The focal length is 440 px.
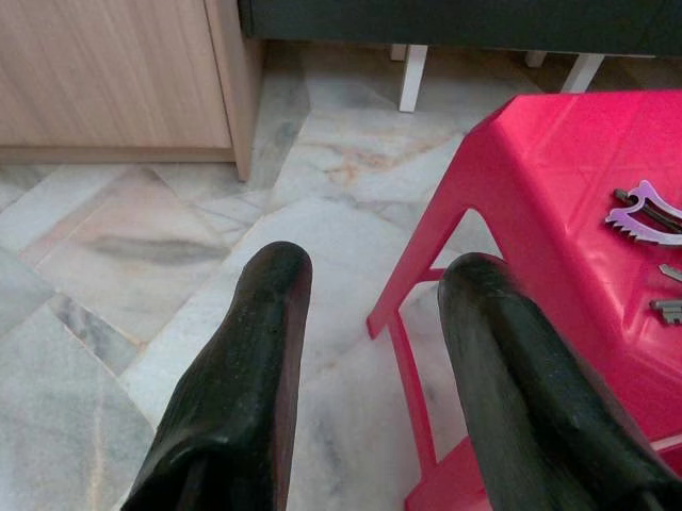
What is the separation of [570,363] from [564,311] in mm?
218

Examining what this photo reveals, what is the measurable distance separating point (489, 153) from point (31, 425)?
680mm

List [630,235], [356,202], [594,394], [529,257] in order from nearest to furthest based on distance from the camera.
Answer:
1. [594,394]
2. [630,235]
3. [529,257]
4. [356,202]

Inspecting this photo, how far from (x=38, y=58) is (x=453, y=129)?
0.82m

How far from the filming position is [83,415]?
60.5cm

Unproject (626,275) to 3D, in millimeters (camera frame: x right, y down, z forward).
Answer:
(165, 12, 245)

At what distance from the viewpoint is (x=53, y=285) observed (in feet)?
2.36

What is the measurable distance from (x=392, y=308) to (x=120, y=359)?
419mm

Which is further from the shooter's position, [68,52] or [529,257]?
[68,52]

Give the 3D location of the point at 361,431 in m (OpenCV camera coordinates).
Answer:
(0.032, 0.253, 0.613)

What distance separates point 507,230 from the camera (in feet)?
1.04

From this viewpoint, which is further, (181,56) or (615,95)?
(181,56)

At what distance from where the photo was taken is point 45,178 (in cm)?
86.1

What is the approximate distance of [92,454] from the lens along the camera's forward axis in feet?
1.90

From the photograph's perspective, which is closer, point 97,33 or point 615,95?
point 615,95

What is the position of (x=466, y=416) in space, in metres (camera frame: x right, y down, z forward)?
(0.027, 0.034, 0.091)

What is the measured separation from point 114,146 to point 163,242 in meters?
0.20

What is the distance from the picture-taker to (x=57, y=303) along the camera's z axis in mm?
701

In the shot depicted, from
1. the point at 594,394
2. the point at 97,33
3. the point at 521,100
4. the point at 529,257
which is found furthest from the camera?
the point at 97,33

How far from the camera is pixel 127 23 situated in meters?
0.62

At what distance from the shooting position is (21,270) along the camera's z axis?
734mm

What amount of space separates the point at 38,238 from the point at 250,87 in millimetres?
498

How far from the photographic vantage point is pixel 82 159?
2.800 ft
